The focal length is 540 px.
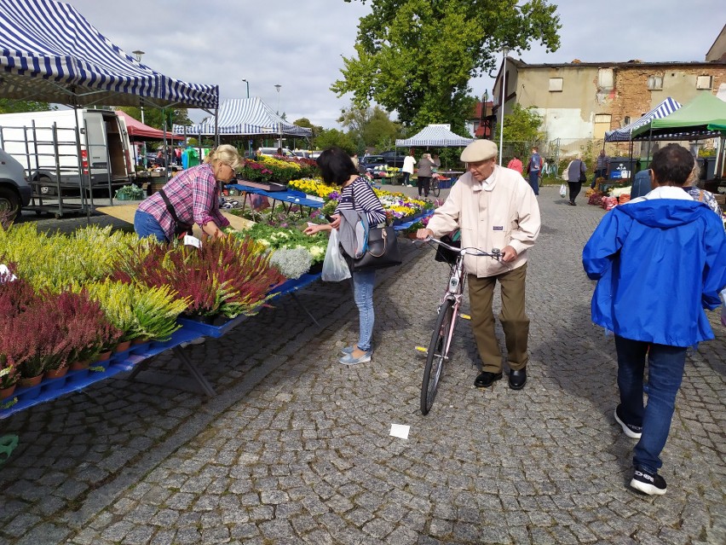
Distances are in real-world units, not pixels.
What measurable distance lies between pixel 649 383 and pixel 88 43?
28.9ft

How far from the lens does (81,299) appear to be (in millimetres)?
2906

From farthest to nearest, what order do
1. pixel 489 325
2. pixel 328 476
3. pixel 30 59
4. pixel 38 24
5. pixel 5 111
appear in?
pixel 5 111 → pixel 38 24 → pixel 30 59 → pixel 489 325 → pixel 328 476

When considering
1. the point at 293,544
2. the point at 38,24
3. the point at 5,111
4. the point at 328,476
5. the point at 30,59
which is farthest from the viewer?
the point at 5,111

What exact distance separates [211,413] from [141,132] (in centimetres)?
2492

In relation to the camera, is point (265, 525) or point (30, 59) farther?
point (30, 59)

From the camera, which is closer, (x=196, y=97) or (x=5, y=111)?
(x=196, y=97)

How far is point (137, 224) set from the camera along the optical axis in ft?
15.6

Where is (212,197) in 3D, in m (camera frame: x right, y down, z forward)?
(-1.24, -0.62, 4.49)

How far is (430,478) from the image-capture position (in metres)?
3.03

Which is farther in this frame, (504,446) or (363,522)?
(504,446)

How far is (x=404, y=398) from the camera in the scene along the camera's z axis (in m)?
4.02

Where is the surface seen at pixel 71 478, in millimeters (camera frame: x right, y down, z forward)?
(-1575, 1113, 2936)

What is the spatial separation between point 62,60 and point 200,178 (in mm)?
3645

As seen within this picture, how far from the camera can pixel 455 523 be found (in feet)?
8.79

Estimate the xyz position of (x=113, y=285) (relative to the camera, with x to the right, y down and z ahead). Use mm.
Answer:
(-1521, 78, 3318)

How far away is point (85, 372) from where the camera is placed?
2.82 metres

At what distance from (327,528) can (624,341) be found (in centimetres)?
192

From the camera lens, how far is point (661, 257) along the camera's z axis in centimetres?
271

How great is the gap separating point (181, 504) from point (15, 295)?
1.49m

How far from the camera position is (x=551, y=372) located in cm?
457

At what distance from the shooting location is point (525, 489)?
2965 millimetres

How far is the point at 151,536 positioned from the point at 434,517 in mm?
1352
